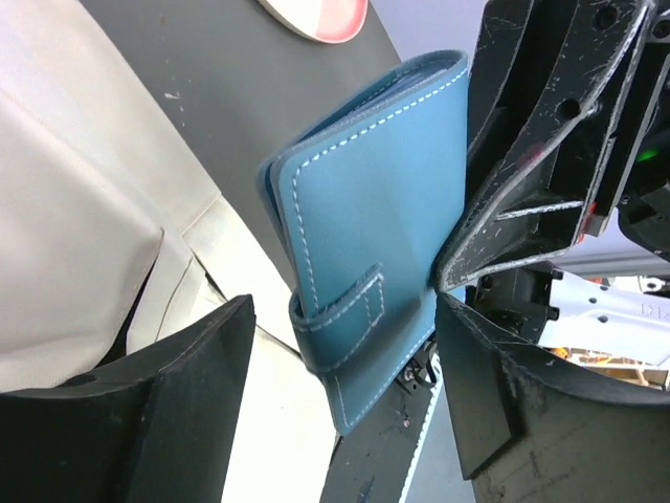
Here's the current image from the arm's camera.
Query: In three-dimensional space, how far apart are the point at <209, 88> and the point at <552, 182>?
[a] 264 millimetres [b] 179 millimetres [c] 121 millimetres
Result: a
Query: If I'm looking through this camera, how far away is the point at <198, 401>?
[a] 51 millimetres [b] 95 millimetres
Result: b
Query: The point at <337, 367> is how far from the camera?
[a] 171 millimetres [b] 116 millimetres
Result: b
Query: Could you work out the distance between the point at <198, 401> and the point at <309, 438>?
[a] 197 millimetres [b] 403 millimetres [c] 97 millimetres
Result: a
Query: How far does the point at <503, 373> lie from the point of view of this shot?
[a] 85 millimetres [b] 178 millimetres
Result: a
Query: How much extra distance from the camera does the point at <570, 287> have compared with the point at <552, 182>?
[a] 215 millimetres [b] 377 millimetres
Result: a
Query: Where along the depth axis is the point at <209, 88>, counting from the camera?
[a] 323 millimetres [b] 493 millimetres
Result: a
